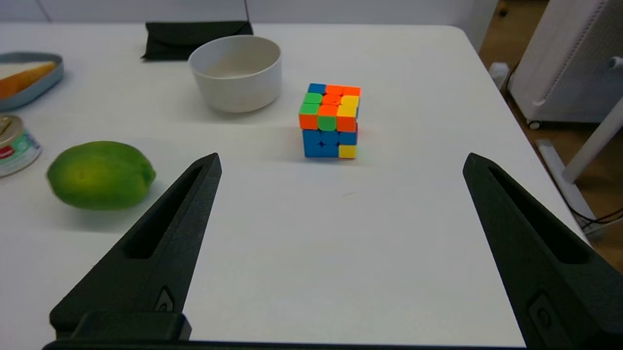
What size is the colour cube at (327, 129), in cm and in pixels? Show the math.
Real size ≈ 7.7 cm
Edges: (326, 157), (331, 84)
Apparent size = √((331 − 326)² + (157 − 84)²) = 73 px
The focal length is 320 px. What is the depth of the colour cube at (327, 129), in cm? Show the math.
Distance from the camera = focal length × real size / apparent size = 320 × 7.7 / 73 = 33.8 cm
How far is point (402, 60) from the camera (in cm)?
51.0
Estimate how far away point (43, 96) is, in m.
0.441
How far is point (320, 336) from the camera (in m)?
0.223
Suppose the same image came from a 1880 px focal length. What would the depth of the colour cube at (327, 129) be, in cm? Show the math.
Distance from the camera = focal length × real size / apparent size = 1880 × 7.7 / 73 = 198.3 cm
